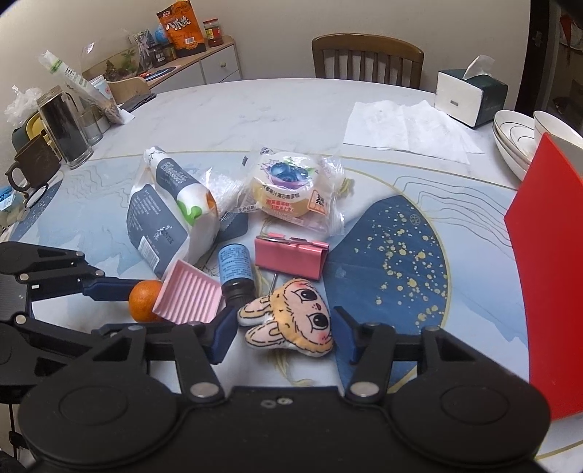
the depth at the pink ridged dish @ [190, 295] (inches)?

6.6 in

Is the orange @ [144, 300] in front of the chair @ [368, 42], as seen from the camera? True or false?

true

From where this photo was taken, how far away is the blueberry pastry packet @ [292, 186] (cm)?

21.4 cm

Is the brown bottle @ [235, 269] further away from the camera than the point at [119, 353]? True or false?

true

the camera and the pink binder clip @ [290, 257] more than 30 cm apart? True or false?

false

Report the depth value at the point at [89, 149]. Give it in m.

0.426 m

